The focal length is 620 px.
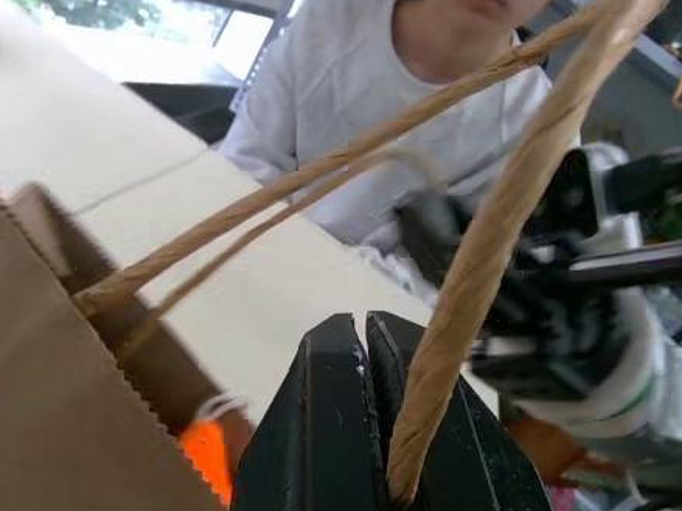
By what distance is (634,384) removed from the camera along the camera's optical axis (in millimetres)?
252

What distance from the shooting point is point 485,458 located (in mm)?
62

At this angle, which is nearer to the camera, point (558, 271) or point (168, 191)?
point (558, 271)

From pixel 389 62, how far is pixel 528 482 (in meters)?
0.815

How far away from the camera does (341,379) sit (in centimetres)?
7.1

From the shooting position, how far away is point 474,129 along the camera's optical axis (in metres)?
0.833

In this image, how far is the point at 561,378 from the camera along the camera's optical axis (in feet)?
0.783

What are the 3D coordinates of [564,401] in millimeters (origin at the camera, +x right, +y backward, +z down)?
(92, -255, 60)

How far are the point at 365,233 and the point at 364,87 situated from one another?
203 mm

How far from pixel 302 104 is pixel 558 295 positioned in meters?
0.720

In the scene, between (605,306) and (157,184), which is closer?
(605,306)

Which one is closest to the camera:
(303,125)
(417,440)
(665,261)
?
(417,440)

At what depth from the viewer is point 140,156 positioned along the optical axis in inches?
22.74

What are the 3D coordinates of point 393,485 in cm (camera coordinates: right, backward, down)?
(0.5, -6.0, 2.3)

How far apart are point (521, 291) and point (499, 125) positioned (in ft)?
2.134

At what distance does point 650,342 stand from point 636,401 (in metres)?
0.025

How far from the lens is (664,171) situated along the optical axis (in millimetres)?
249

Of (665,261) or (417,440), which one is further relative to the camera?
(665,261)

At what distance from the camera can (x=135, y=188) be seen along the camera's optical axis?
1.719 feet

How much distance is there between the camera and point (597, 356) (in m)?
0.239

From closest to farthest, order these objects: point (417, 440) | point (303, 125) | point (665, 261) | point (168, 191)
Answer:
point (417, 440) < point (665, 261) < point (168, 191) < point (303, 125)

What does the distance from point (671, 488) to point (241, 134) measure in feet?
2.484

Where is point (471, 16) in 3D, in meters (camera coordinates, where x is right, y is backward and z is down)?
(0.152, -0.753, -0.282)
